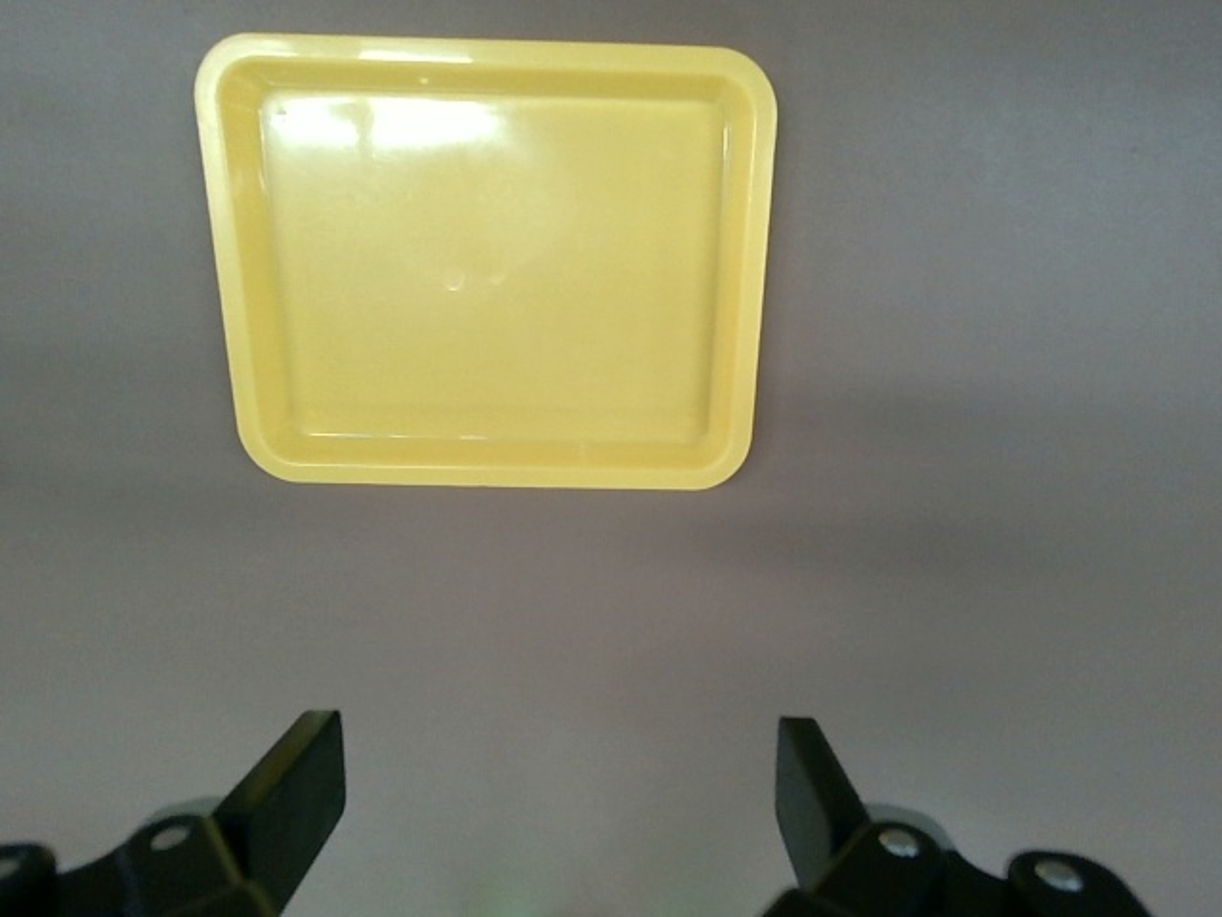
[request] Width of the yellow tray greater than 7 inches?
[A] No
[B] Yes
[reply] B
